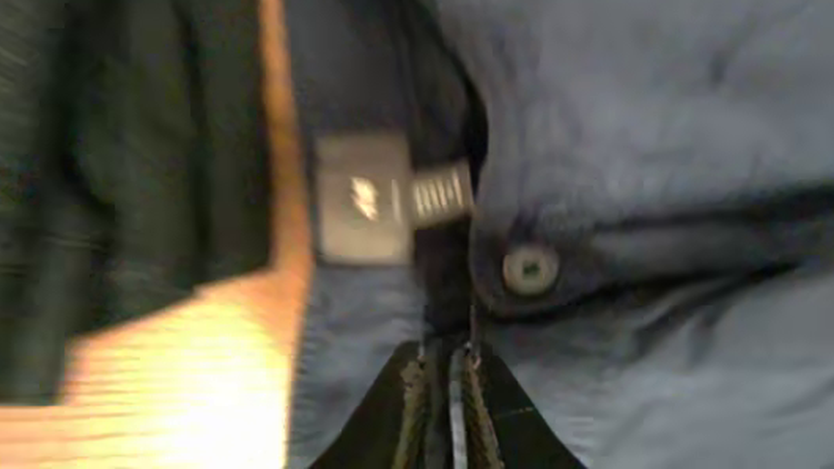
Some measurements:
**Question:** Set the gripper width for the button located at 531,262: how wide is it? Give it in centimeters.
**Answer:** about 1.8 cm

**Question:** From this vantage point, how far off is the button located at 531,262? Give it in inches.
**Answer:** about 6.6 in

